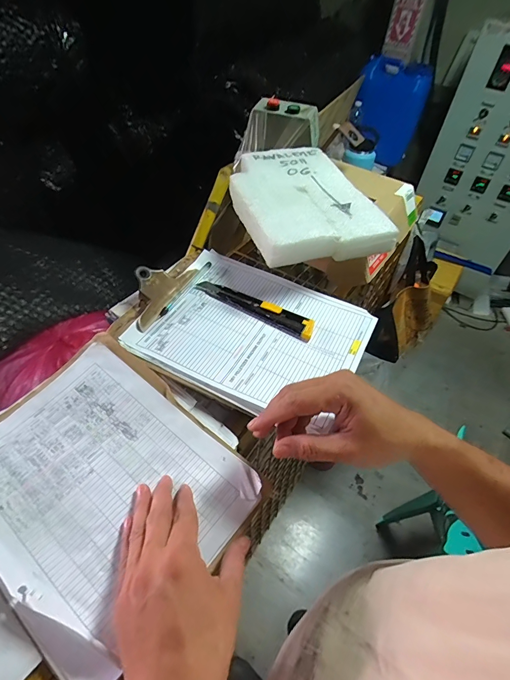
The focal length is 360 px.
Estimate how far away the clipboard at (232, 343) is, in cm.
50.1
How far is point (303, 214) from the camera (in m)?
0.58
